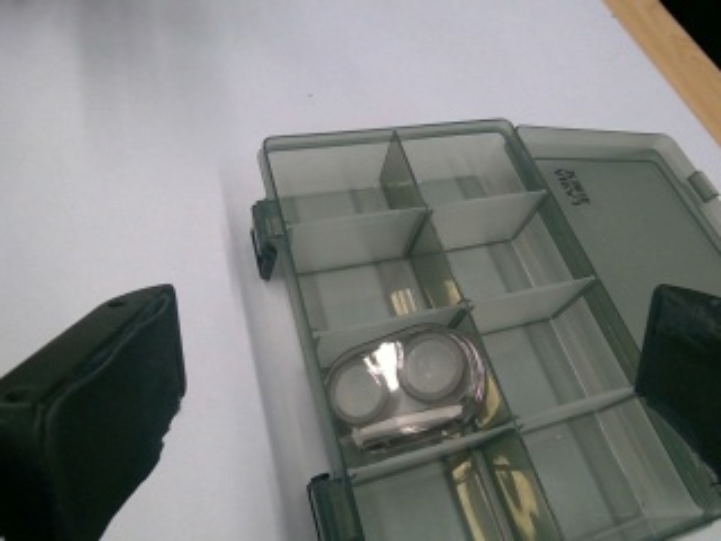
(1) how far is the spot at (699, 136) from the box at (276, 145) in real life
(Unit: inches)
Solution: 12.1
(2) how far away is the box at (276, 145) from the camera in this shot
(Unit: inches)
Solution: 8.7
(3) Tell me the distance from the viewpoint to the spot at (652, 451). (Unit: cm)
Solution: 20.8
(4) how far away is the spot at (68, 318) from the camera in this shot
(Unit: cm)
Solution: 20.9
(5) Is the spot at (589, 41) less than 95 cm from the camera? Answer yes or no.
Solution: Yes
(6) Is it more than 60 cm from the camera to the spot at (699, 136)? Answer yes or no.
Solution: No
